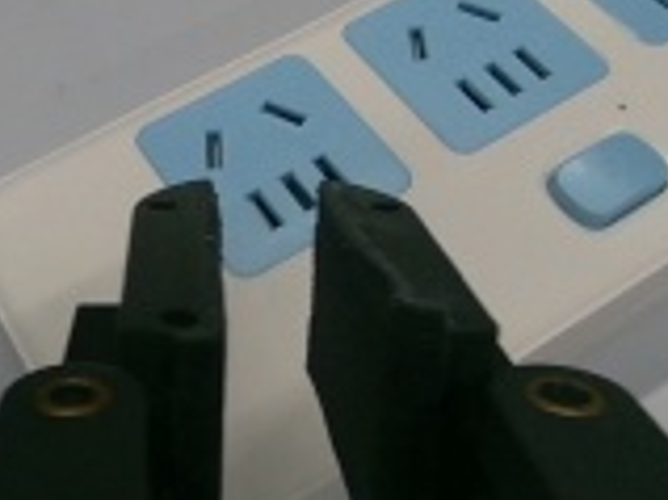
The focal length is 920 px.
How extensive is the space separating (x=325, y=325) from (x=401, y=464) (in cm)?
2.0

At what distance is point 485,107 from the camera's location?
157 millimetres

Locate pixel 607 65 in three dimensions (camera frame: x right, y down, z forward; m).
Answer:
(0.045, -0.031, 0.162)

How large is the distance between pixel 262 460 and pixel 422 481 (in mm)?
27

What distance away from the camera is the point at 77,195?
0.142 metres

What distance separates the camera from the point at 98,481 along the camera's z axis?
0.064 metres

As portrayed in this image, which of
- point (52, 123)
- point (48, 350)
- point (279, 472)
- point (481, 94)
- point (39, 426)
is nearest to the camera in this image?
point (39, 426)

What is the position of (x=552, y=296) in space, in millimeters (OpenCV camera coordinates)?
(31, 7, 140)

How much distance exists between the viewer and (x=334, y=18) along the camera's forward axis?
0.166 meters

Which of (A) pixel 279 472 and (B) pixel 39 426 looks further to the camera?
(A) pixel 279 472

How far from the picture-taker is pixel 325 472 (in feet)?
0.352

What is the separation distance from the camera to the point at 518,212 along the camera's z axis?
0.480 feet

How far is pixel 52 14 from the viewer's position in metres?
0.200

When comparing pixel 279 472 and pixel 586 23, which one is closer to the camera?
pixel 279 472

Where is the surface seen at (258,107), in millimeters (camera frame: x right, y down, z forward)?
(-13, -24, 153)

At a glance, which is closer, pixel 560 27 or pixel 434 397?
pixel 434 397

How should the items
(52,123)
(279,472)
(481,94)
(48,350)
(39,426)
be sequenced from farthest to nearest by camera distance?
1. (52,123)
2. (481,94)
3. (48,350)
4. (279,472)
5. (39,426)

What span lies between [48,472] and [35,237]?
0.262ft

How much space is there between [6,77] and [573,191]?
11.9 cm

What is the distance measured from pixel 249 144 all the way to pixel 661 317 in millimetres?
80

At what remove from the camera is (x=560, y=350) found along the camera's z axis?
0.473 feet

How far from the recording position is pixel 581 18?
0.550ft

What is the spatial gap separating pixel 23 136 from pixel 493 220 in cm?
9.8
